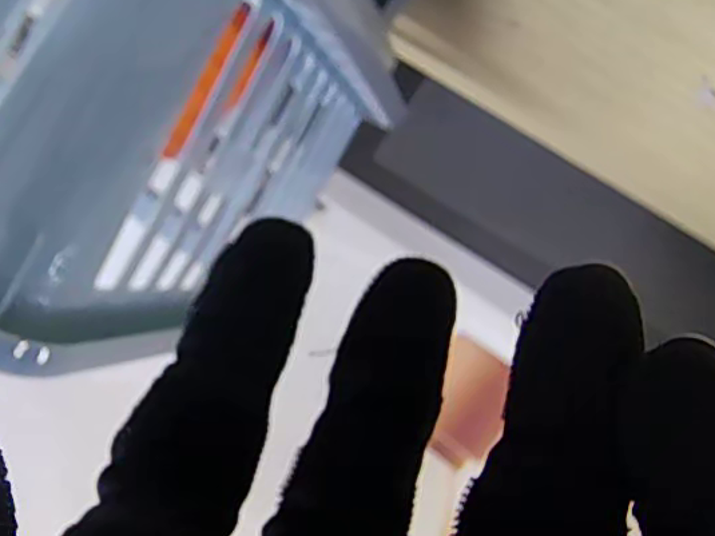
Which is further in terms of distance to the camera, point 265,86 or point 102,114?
point 265,86

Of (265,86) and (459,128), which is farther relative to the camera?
(459,128)

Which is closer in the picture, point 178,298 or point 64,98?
point 64,98

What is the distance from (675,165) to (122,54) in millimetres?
307

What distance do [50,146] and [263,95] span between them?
0.093 m

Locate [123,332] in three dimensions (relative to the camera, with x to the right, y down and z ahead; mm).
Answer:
(-74, 20, 223)

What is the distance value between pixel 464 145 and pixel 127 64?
436 millimetres

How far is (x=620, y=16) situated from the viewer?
0.276 meters

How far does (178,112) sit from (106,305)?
0.063 metres

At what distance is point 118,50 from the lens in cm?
18.5

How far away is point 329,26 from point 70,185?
10.3 cm

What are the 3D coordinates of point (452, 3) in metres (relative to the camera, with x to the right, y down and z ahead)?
(0.044, -0.130, 0.372)

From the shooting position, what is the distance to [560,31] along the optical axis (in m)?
0.324

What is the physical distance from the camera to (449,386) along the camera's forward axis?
0.589m

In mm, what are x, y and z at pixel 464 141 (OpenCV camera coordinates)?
(81, -100, 598)

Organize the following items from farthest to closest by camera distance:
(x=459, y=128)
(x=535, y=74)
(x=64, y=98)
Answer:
1. (x=459, y=128)
2. (x=535, y=74)
3. (x=64, y=98)

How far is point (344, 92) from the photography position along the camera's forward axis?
13.40 inches

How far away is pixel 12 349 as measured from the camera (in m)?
0.183

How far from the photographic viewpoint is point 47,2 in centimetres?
18.2

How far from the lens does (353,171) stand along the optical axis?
624 millimetres

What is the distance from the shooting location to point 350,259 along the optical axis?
0.619 m

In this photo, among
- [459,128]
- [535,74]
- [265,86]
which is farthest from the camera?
[459,128]

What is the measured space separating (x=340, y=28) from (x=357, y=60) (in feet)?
0.120
